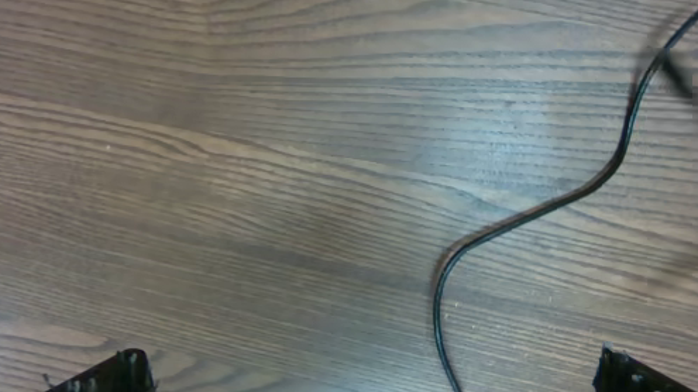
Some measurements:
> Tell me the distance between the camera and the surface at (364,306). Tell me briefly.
0.320 m or so.
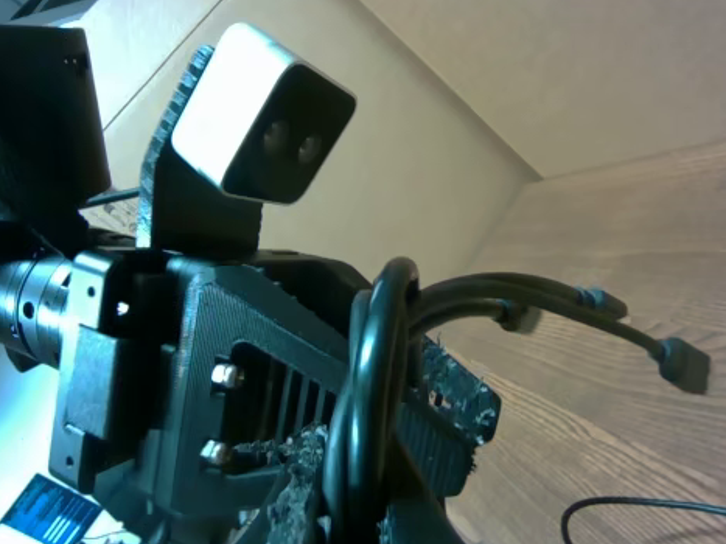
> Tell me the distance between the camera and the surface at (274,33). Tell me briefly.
0.910 m or so.
